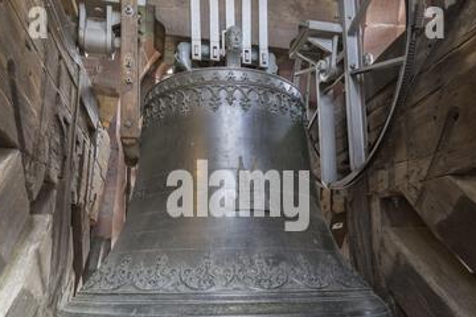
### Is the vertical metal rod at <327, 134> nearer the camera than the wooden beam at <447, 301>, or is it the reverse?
wooden beam

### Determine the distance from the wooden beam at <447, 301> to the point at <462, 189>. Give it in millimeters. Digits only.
530

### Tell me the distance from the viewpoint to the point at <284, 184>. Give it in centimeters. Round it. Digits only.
197

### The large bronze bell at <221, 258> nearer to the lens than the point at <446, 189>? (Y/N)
Y.

